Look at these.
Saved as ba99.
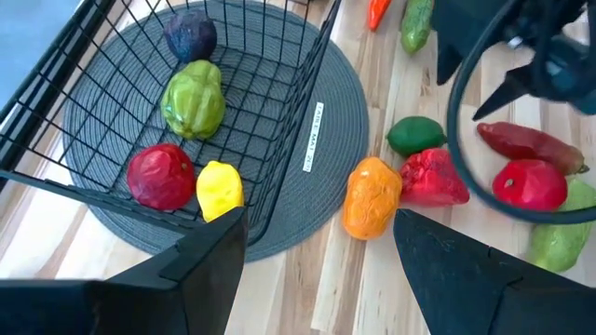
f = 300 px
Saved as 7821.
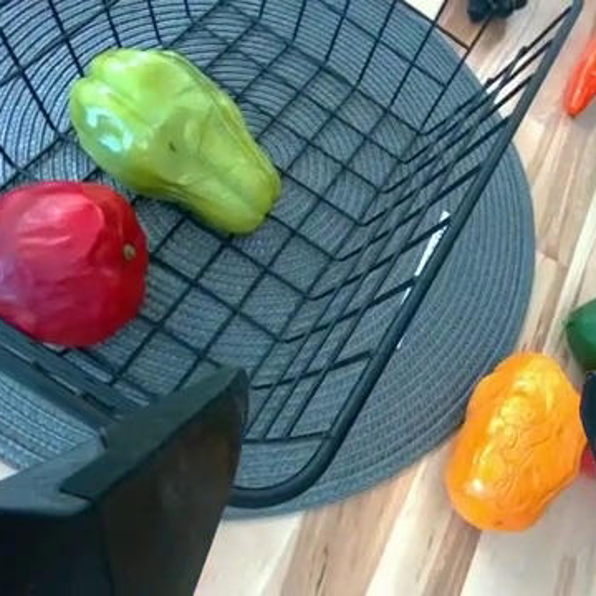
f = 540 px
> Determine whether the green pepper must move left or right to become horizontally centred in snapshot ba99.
Right.
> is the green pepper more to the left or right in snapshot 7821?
Left.
